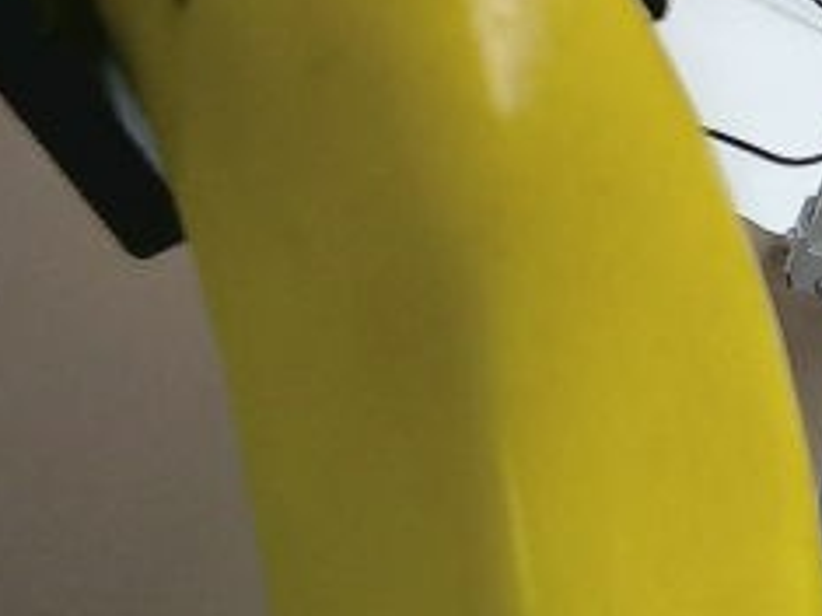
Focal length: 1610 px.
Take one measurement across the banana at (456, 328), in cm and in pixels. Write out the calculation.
Physical size ≈ 4.1 cm
Endpoints: (237, 397), (741, 239)
Apparent size = √((741 - 237)² + (397 - 239)²) = 528 px
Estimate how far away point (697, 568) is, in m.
0.112
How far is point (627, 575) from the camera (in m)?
0.110
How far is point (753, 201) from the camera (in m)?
0.828
